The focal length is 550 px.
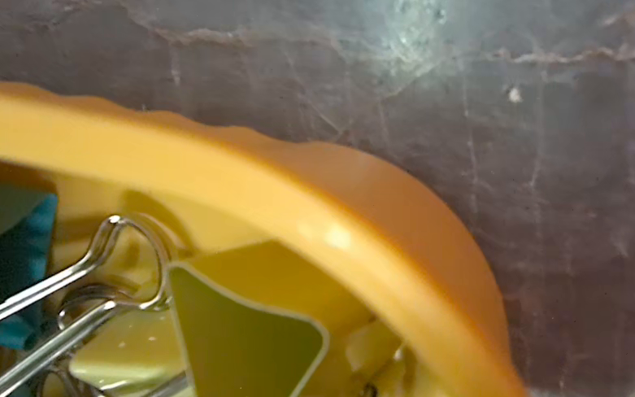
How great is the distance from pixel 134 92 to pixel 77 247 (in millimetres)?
35

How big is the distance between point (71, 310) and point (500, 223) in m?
0.10

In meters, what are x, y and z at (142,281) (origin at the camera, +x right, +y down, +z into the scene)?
(-0.036, 0.017, 0.138)

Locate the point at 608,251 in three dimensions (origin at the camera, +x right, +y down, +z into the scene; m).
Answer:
(0.061, 0.011, 0.104)

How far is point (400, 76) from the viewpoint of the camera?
11.4 cm

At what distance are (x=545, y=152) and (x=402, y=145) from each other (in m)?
0.03

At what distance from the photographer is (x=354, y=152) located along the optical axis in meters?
0.12

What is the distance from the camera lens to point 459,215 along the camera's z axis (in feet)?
0.38

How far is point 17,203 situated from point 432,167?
89mm

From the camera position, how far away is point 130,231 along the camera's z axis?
0.453 feet

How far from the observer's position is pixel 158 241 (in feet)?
0.45

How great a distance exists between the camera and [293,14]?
121 mm

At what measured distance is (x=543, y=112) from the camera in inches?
4.10

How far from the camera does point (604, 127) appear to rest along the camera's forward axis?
100 millimetres
